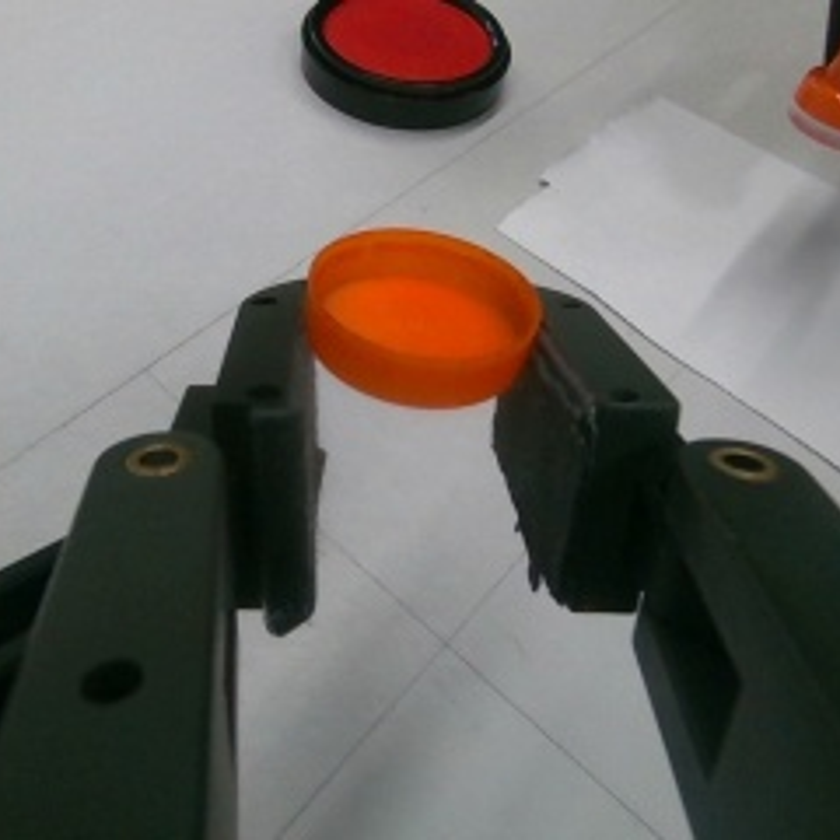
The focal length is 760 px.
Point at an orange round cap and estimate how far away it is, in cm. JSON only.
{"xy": [386, 271], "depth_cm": 11.6}
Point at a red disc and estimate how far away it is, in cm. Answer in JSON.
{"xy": [414, 43], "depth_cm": 24.4}
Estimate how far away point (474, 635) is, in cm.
14.8
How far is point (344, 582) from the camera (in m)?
0.15
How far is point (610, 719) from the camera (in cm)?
14.1
